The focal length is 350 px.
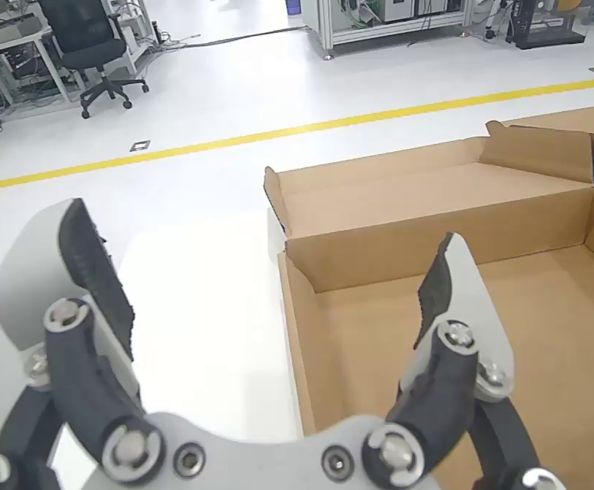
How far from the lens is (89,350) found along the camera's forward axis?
0.07 metres

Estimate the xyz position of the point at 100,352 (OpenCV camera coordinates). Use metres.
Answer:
(-0.045, 0.025, 0.077)

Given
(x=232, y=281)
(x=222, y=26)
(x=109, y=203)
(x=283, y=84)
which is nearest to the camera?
(x=232, y=281)

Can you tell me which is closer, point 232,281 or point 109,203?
point 232,281

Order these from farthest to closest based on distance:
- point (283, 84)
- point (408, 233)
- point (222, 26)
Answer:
point (222, 26), point (283, 84), point (408, 233)

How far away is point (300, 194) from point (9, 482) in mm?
479

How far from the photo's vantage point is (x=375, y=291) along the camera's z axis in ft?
1.21

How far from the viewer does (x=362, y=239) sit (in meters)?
0.35

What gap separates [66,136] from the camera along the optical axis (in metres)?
2.54

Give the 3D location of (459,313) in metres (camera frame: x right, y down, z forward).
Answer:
(0.040, 0.017, 0.092)

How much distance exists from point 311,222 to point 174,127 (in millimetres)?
2353

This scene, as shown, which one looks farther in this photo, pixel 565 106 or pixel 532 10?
pixel 532 10

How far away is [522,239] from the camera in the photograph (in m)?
0.37

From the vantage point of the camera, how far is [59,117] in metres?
2.86

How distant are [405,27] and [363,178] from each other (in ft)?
9.85

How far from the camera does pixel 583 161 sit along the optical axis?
14.39 inches

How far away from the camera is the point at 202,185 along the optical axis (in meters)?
1.86

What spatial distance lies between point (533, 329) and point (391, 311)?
0.12 m

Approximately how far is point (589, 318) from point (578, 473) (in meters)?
0.14

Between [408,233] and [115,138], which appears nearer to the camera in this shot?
[408,233]

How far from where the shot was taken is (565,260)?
37.0 cm

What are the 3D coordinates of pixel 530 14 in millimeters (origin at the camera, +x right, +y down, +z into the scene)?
(1738, -1694, 2510)

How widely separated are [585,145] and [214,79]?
3072mm
